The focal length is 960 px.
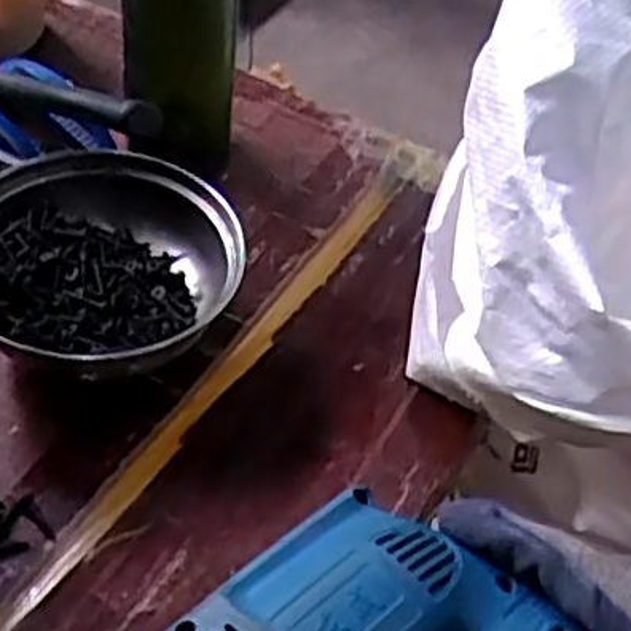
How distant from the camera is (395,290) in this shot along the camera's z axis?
1.909 feet

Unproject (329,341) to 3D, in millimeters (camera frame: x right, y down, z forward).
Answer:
(7, 15, 550)

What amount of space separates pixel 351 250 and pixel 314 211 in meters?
0.043

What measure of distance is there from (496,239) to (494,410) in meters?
0.097

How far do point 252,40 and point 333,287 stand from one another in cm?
186.0

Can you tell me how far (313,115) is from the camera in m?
0.698

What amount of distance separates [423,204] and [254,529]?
278mm

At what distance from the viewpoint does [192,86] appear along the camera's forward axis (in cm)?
60.6

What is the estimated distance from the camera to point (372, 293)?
57.8 cm

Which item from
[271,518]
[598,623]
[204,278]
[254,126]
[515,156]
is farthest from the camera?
[254,126]

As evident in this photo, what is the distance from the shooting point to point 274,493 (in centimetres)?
47.7

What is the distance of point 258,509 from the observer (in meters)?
0.468

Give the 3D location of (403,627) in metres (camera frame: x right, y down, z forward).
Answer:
(0.033, 0.119, 0.372)

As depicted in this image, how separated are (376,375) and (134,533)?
165 mm

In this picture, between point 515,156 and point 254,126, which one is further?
point 254,126

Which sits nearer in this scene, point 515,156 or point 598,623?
point 598,623

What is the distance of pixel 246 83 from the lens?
713mm

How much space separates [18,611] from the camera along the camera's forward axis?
1.364 feet

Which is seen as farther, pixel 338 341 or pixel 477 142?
pixel 338 341

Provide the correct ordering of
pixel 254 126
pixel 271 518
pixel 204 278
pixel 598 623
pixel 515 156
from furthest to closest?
pixel 254 126 → pixel 204 278 → pixel 271 518 → pixel 515 156 → pixel 598 623

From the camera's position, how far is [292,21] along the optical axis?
226.8cm

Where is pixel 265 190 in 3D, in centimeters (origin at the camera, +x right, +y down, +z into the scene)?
(-3.3, -8.2, 63.4)

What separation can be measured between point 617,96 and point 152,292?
245mm
